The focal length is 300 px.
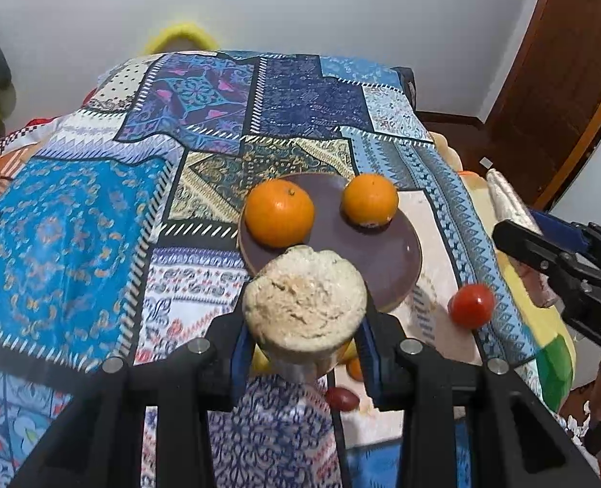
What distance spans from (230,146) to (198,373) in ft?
1.208

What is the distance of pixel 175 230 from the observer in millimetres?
289

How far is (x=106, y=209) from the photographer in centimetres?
27.0

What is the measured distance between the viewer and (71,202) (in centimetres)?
24.6

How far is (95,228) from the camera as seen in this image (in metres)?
0.253

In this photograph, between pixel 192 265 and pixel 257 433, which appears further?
pixel 192 265

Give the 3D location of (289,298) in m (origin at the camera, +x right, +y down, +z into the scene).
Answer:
(-0.003, 0.017, 0.092)

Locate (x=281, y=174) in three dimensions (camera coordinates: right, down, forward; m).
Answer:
(-0.025, -0.091, 0.381)

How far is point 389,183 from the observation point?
319mm

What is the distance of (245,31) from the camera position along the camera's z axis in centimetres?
102.0

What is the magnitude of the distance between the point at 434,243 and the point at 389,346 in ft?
0.959

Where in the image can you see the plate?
[383,256]

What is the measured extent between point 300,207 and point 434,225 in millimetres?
194

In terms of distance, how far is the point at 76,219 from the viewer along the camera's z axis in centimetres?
23.9

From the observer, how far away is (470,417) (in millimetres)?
63

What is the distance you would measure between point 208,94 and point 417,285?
1.412 feet

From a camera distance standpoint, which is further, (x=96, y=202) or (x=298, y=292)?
(x=96, y=202)
